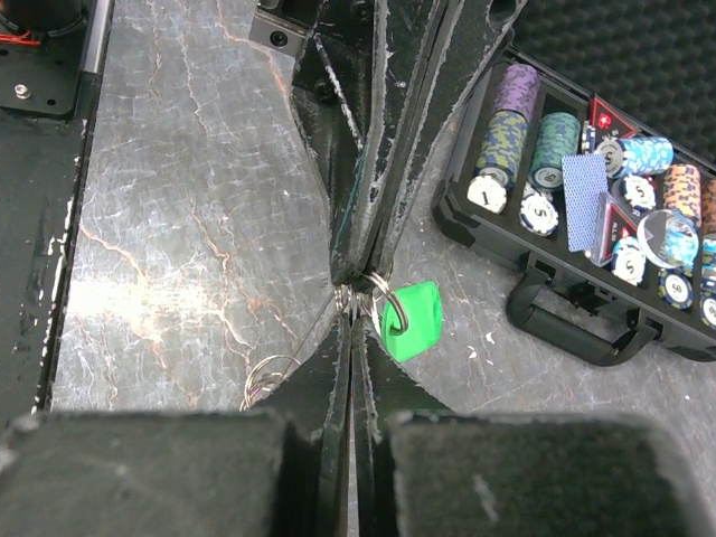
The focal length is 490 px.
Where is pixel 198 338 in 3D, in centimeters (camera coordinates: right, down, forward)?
(-12.2, 5.3, 36.8)

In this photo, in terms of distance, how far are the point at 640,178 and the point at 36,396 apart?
21.74 inches

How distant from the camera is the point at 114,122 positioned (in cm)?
40.3

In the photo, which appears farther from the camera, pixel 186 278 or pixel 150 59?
pixel 150 59

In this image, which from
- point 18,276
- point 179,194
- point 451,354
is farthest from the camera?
point 451,354

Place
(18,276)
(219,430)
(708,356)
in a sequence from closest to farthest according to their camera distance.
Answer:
(219,430)
(18,276)
(708,356)

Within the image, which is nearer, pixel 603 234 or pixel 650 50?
pixel 603 234

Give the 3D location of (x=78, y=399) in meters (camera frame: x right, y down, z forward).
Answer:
(-0.193, 0.091, 0.331)

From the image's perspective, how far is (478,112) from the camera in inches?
17.99

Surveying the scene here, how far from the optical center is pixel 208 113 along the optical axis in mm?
432

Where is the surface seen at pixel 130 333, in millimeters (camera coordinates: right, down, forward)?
(-168, 48, 355)

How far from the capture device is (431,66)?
121mm

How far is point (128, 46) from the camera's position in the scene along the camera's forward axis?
1.411 feet

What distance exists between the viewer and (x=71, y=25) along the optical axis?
403mm

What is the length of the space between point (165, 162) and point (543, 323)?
36.1 centimetres

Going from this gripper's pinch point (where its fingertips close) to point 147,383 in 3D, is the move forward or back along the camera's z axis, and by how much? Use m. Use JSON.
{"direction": "forward", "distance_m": 0.198}

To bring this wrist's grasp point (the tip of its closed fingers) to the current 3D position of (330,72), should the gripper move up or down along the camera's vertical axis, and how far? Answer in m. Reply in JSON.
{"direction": "up", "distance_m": 0.079}

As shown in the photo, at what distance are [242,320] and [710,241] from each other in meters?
0.465

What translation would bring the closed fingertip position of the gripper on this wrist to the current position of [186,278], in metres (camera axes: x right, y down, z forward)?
(-0.133, -0.010, 0.231)

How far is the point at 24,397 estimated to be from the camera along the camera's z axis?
32.2 centimetres

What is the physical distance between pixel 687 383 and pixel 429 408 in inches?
21.35

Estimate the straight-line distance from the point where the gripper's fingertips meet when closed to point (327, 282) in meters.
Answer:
0.265

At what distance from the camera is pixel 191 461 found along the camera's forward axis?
0.103 feet

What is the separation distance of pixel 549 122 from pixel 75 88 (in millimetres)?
422

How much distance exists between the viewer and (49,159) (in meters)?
0.377

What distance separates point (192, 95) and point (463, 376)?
0.348 metres

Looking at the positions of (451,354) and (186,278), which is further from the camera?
(451,354)
